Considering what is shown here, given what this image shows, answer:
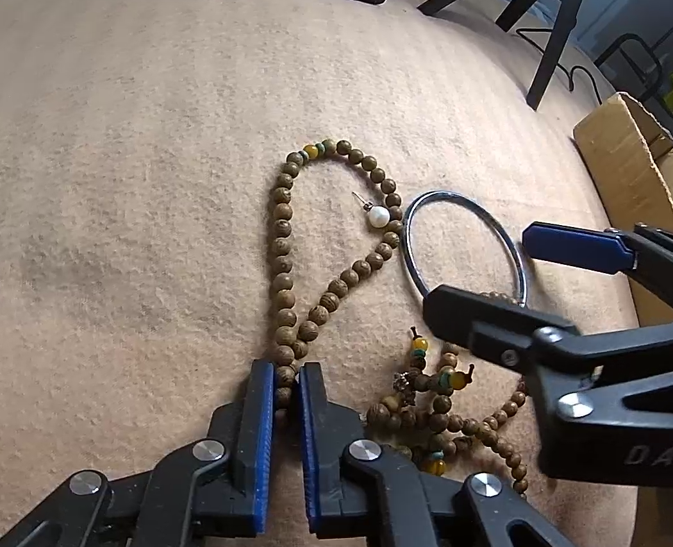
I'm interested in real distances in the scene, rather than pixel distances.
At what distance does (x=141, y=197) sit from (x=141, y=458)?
8.8 centimetres

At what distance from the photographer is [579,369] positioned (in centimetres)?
8.2

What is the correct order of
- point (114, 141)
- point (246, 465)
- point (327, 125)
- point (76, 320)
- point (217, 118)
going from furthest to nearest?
point (327, 125) > point (217, 118) > point (114, 141) > point (76, 320) > point (246, 465)

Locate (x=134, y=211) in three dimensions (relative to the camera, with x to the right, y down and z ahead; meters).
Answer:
(-0.069, -0.022, 0.123)

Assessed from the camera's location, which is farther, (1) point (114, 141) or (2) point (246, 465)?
(1) point (114, 141)

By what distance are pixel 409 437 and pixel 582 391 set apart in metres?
0.071

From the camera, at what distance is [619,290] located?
22.9 cm

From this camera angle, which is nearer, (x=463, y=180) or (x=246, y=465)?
(x=246, y=465)

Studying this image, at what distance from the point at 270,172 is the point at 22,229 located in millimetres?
97

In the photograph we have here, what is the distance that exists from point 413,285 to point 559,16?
0.273 m

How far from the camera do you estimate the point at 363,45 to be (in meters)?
0.211

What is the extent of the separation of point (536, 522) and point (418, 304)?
0.344 feet

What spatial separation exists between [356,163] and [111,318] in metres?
0.117

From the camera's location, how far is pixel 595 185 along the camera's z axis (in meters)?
0.271

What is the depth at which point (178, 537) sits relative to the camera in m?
0.049

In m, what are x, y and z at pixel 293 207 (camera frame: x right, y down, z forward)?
(-0.016, -0.025, 0.148)

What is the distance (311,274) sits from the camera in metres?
0.140

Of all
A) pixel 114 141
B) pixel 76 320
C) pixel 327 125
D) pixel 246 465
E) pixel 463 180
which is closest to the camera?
pixel 246 465

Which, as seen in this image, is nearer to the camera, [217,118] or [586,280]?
[217,118]

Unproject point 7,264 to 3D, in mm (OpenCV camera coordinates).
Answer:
(-108, -3, 97)

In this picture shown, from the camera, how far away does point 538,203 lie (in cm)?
21.8

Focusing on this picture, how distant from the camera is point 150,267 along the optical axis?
0.118 meters

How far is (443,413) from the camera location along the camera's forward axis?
13.3 centimetres
